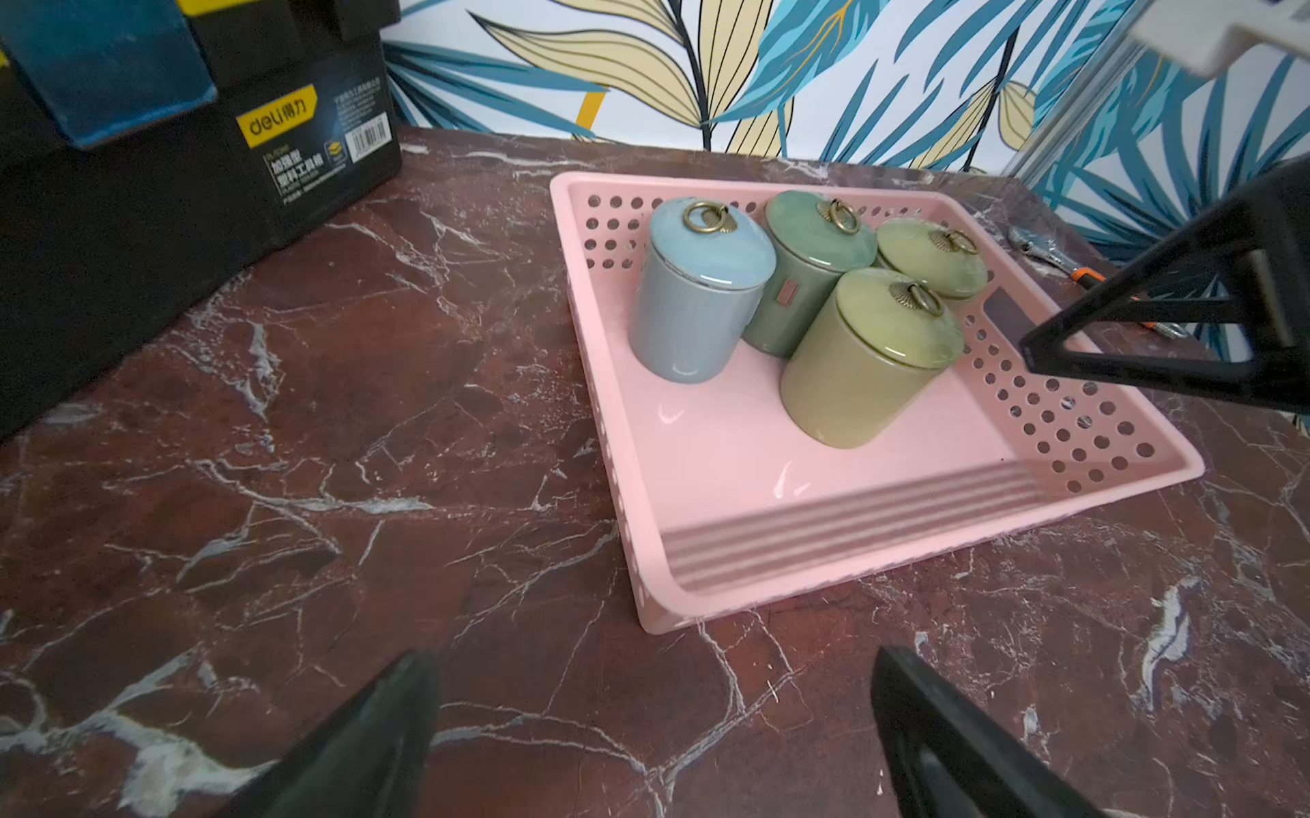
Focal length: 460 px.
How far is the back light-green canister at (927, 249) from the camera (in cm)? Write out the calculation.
Actual size ≈ 7.8 cm
Edges: (882, 223), (985, 284)
Size in pixels = √((985 - 882)² + (284 - 223)²) = 120 px
Depth = focal length · actual size / size in pixels = 460 · 7.8 / 120 = 29.9 cm
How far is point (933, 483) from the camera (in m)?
0.32
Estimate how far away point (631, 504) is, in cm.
17.5
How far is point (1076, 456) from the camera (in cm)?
31.5
